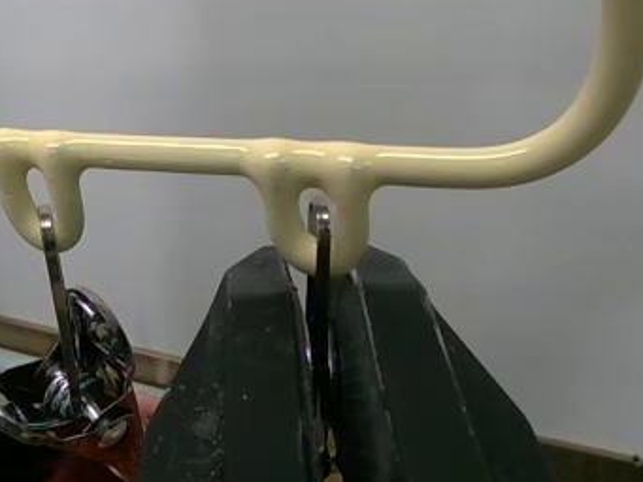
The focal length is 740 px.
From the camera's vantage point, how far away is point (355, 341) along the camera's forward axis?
79mm

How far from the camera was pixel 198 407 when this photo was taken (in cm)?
7.0

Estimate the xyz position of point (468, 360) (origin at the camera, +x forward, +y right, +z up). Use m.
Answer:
(0.076, 0.014, -0.012)

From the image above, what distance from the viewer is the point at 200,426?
68 millimetres

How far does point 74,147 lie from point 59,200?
11 millimetres

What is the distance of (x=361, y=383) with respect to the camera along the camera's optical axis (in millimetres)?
75

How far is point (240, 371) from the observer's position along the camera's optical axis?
0.071 metres

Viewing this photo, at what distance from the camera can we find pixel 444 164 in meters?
0.086

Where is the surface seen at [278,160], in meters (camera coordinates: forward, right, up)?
(0.089, -0.005, 0.010)

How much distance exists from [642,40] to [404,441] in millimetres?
43

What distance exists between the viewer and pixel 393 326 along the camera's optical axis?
0.255ft

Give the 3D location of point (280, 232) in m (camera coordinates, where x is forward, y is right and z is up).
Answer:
(0.092, -0.005, 0.001)

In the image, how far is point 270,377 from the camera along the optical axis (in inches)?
2.79

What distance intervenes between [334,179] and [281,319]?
0.019m

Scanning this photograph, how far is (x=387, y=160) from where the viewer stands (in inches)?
3.44

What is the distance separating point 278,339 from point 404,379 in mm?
13
